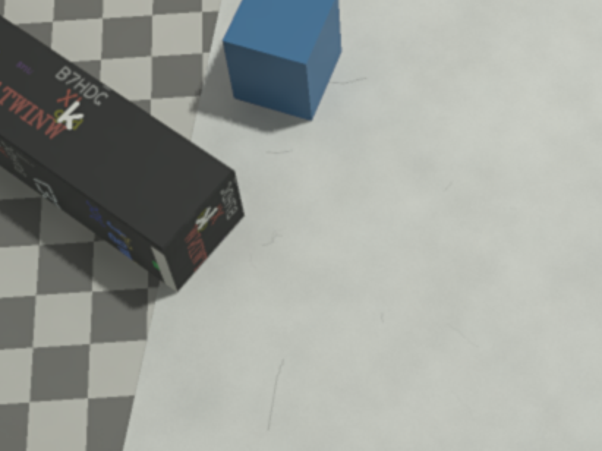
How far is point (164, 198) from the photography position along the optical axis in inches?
19.76

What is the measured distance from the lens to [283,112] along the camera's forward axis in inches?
22.20

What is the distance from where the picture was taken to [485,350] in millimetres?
508

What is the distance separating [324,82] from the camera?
0.563 m

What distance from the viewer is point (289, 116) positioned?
1.850 ft

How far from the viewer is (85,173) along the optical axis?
0.509 m

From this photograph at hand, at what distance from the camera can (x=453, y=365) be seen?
0.506 meters

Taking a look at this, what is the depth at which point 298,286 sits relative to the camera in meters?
0.526

